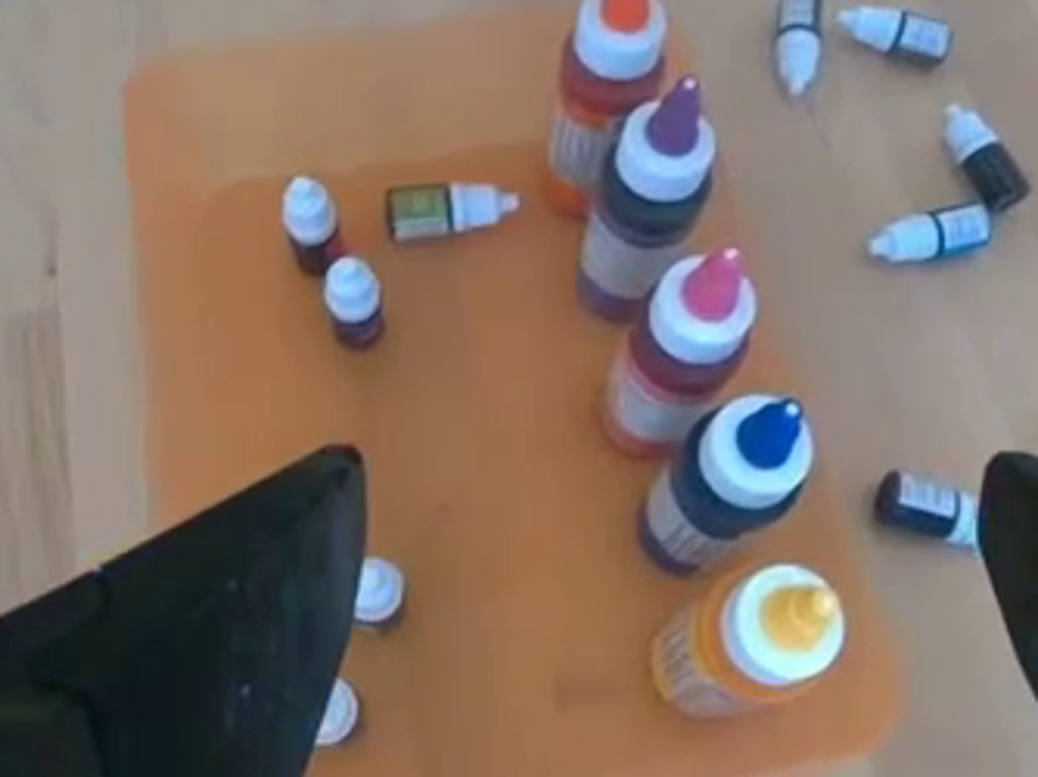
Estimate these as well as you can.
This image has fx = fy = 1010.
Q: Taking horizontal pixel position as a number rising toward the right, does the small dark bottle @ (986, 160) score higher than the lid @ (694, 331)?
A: yes
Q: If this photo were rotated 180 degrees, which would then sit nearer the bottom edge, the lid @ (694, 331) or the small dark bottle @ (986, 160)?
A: the small dark bottle
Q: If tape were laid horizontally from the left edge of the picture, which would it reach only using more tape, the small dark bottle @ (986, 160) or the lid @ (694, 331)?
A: the small dark bottle
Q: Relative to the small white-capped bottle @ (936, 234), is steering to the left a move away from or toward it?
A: away from
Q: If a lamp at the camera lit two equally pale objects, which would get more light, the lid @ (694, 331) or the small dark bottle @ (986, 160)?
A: the lid
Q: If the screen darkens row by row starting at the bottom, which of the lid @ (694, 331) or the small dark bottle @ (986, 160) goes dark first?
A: the lid
